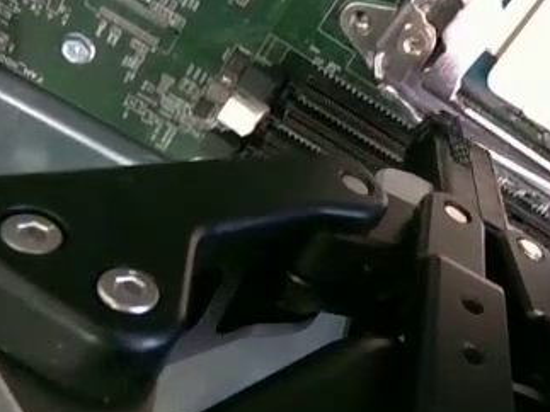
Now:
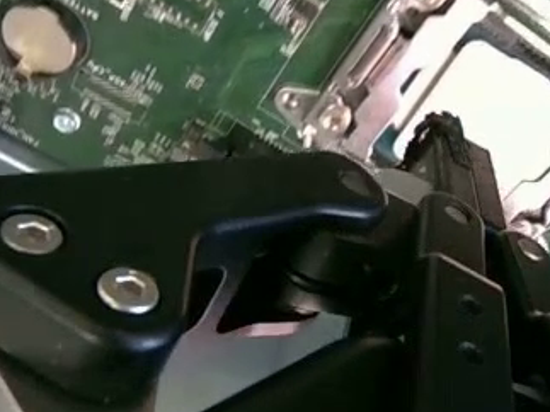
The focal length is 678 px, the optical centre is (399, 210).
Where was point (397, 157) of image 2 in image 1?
[491, 92]
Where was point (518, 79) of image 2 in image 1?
out of view
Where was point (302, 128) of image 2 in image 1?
[372, 56]
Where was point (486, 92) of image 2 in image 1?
out of view
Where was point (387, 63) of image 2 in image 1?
out of view
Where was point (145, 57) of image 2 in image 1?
out of view
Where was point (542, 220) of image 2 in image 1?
out of view
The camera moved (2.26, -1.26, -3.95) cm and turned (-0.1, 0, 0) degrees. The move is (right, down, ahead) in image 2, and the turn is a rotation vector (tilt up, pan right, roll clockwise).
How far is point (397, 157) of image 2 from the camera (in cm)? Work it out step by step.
In image 1: (491, 92)
Lens distortion: small
Corrected for the turn = (491, 92) rotated by (0.1, 0, 0) degrees = (491, 91)
Disparity in x = 491 - 397 = 94 px
Pixels from centre = 491 - 399 = 92 px
Depth = (focal length · move right - pixels from centre · move ahead) / disparity = (678 · 2.26 - 92 · (-3.95)) / 94 = (1532.28 - (-363.4)) / 94 = 1895.68 / 94 = 20.2 cm
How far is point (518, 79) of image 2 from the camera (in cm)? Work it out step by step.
In image 1: out of view, so can't triangulate
Depth ≈ 18.3 cm
